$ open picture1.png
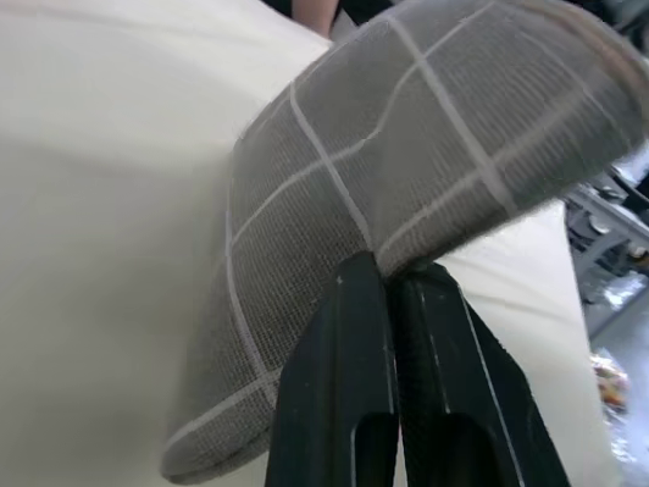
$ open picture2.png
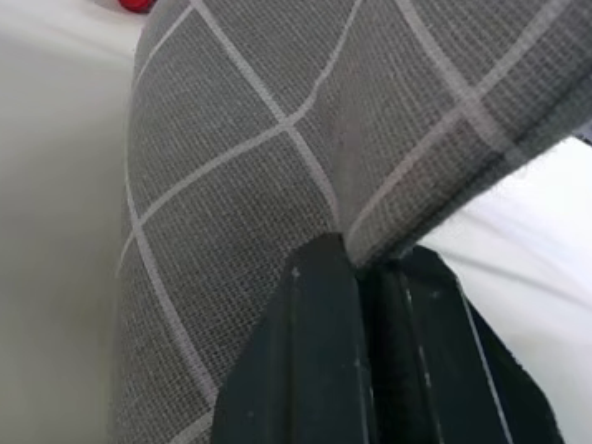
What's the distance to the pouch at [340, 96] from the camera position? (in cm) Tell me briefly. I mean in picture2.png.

It's roughly 10.2 cm from the lens.

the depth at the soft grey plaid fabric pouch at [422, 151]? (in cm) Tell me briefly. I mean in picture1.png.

Depth: 9.0 cm.

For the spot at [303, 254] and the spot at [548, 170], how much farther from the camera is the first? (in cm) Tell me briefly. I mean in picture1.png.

4.0 cm.

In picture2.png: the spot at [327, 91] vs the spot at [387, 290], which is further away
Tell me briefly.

the spot at [327, 91]

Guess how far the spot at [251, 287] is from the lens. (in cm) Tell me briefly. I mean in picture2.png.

It's about 10.4 cm away.

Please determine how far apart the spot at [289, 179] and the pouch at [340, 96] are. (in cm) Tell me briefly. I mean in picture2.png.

Approximately 1.6 cm.

